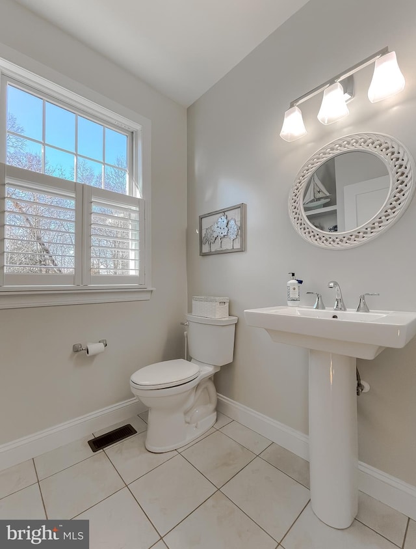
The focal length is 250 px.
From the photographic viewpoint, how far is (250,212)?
1769mm

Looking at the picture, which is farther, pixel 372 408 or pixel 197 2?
pixel 197 2

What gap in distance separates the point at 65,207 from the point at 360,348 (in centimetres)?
176

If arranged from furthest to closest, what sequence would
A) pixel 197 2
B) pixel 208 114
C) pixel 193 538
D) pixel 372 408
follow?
1. pixel 208 114
2. pixel 197 2
3. pixel 372 408
4. pixel 193 538

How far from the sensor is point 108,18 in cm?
156

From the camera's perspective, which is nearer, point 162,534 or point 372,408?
point 162,534

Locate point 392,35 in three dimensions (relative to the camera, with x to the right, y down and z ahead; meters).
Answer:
(0.87, -1.12, 1.17)

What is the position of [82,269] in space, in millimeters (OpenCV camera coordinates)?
(-837, -35, 1649)

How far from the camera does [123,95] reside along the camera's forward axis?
1923 millimetres

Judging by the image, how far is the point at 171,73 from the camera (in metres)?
1.97

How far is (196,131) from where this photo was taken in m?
2.23

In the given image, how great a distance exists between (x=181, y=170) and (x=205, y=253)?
2.75 feet

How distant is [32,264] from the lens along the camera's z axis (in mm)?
1485

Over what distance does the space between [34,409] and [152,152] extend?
2010mm

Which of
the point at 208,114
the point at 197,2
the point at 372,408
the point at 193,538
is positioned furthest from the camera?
the point at 208,114

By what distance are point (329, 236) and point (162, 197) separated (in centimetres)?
139

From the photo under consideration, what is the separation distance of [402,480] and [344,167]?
1523 millimetres

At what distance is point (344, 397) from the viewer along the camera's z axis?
1050mm

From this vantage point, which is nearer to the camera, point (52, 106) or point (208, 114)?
point (52, 106)

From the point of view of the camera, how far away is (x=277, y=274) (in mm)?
1604

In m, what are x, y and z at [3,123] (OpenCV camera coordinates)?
(-1.21, -0.89, 1.46)

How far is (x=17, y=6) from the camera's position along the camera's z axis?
1475mm

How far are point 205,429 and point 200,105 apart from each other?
2.60 meters
